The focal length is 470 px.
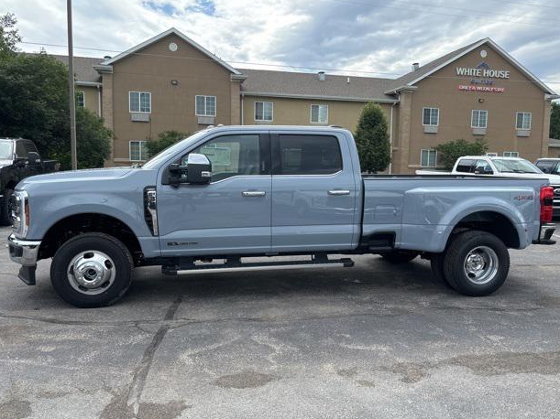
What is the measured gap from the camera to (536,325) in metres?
4.97

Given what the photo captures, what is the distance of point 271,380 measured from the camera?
3615mm

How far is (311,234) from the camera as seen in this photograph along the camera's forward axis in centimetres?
557

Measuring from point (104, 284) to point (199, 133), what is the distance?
2.03 metres

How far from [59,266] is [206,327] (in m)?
1.77

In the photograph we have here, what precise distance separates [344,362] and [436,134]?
35.2 meters

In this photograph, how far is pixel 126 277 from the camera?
521 centimetres

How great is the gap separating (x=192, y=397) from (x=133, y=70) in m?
31.0

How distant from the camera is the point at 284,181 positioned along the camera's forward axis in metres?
5.48

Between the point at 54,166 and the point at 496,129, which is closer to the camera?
the point at 54,166

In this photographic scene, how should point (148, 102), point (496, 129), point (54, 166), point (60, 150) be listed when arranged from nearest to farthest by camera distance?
point (54, 166) < point (60, 150) < point (148, 102) < point (496, 129)

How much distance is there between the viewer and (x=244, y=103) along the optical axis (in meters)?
33.8

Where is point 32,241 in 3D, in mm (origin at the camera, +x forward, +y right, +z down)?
(5022, -2643, 348)

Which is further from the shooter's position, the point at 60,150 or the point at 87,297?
the point at 60,150

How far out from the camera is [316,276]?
6878mm

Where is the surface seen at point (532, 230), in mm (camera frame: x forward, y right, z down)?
(6035, 3215, 274)

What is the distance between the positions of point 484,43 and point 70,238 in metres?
38.1

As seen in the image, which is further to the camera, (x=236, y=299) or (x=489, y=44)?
(x=489, y=44)

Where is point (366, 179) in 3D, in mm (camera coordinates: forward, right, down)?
(5703, 1037, -358)

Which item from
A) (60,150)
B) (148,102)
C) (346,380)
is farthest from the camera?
(148,102)

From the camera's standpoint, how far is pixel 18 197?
201 inches

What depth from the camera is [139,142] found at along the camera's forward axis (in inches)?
1249

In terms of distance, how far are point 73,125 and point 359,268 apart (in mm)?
14893
